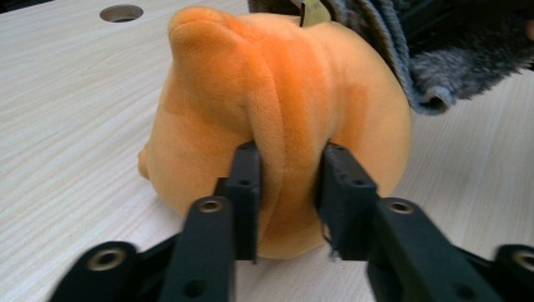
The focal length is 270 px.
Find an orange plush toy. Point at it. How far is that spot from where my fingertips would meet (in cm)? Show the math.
Where the fingertips would meet: at (290, 169), depth ≈ 11.4 cm
Orange plush toy: at (284, 95), depth ≈ 8.9 cm
Ahead = object depth - fingertip depth = 8.9 - 11.4 = -2.5 cm
Right of the fingertips ≈ -0.4 cm
Down from the fingertips ≈ -2.6 cm
Total distance = √(ahead² + right² + down²) = √((-2.5)² + (-0.4)² + (-2.6)²) = 3.6 cm
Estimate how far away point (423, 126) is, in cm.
24.3
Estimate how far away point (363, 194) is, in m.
0.07
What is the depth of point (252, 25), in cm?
9.4
